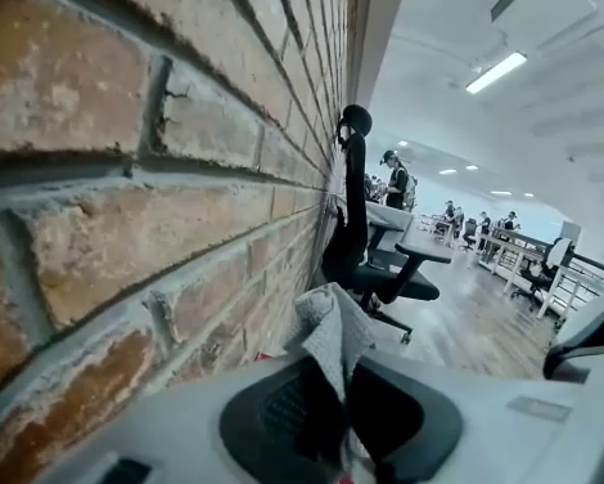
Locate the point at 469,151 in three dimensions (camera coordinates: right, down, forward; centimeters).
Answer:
(304.5, -175.3, 265.0)

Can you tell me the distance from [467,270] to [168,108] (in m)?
4.238

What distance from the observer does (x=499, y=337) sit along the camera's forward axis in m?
1.038

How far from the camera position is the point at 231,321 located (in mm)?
201

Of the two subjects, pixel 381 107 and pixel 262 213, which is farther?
pixel 381 107

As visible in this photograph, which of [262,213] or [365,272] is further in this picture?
[365,272]

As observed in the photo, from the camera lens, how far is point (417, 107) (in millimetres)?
2654

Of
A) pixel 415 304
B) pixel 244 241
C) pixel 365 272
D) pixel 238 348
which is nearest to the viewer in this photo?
pixel 244 241

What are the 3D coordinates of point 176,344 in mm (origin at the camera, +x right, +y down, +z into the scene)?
(-89, 69, 115)

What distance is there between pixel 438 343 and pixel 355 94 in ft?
5.853

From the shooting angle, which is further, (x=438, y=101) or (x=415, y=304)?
(x=438, y=101)

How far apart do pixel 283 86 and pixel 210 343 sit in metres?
0.272

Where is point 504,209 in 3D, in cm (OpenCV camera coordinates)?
(460.0, -83.5, 305.3)

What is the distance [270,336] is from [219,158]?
384 mm

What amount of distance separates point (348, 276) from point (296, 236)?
19.56 inches

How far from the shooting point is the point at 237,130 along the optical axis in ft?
0.453

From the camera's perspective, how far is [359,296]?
1.187 meters

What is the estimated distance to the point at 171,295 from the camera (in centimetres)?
10.8

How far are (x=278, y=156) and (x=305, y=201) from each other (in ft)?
0.848

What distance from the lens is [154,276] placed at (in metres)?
0.094

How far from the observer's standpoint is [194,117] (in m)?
0.094

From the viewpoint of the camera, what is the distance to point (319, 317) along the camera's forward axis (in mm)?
101

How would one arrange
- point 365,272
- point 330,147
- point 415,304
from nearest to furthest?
point 330,147 → point 365,272 → point 415,304
